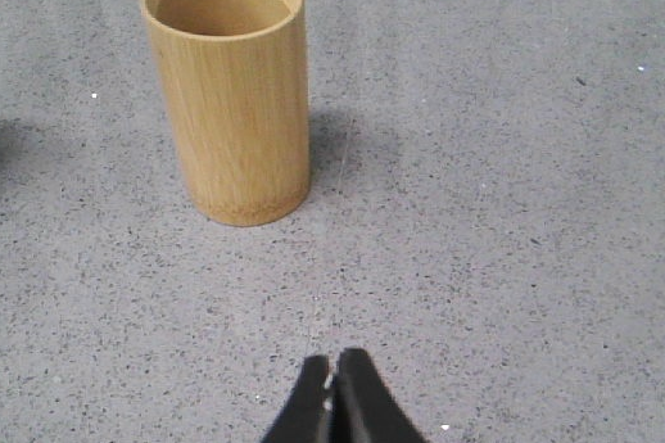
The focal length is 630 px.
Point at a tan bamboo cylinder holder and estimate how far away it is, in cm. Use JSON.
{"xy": [224, 17], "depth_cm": 35.3}
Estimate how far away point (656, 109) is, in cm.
46.3
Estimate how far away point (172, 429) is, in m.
0.298
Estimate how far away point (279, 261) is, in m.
0.365
